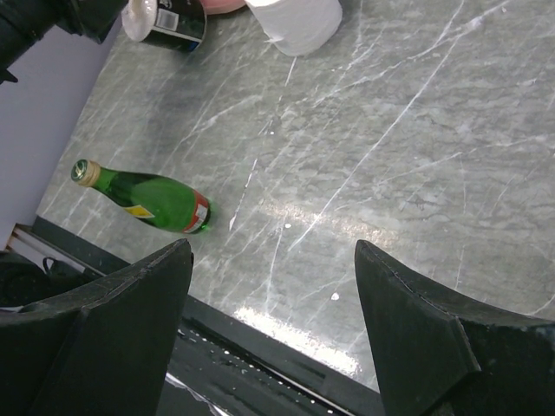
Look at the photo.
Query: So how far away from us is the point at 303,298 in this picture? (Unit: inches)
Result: 15.7
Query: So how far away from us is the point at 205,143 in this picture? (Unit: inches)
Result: 21.5
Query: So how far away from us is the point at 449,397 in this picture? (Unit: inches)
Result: 2.7
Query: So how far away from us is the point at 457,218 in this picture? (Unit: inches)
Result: 13.8
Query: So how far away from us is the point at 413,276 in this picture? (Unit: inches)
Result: 4.0
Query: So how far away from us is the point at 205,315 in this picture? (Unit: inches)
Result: 18.0
